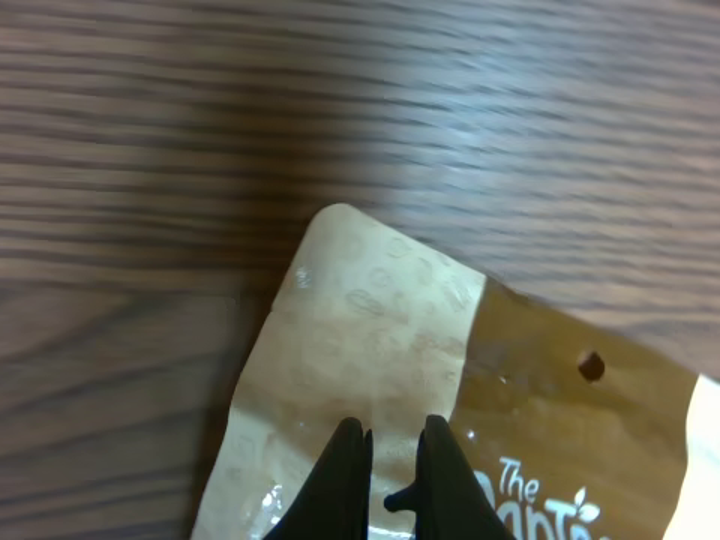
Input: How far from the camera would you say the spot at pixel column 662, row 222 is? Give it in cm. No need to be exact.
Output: 12
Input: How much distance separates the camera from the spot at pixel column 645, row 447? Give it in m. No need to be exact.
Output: 0.12
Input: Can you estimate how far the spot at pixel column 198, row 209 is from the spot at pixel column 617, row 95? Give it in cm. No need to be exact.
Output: 10
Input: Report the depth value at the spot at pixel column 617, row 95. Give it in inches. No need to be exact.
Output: 4
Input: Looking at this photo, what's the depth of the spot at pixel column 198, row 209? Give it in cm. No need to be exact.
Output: 12
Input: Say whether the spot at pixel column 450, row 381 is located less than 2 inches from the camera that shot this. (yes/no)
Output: no
